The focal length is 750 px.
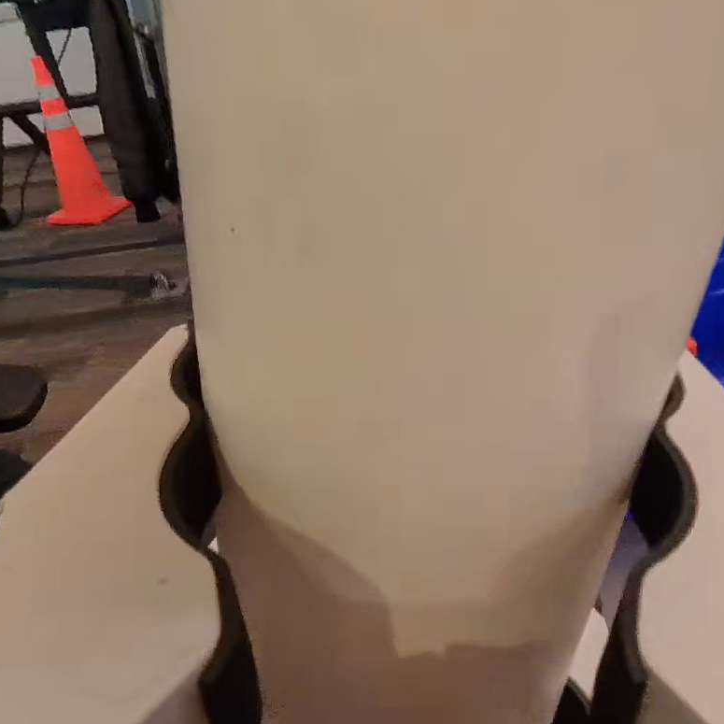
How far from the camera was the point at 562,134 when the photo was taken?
67 millimetres

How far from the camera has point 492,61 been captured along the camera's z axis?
6.4 cm

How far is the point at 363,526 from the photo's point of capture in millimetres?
95

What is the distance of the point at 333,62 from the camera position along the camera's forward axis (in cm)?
6.8

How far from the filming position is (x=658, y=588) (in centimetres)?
7.6

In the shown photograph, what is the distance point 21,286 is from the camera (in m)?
3.14

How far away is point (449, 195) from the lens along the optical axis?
2.79 inches

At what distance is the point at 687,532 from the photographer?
83mm

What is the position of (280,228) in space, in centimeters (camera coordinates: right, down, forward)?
(-0.8, -1.3, 7.9)

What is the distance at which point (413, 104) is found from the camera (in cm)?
6.7
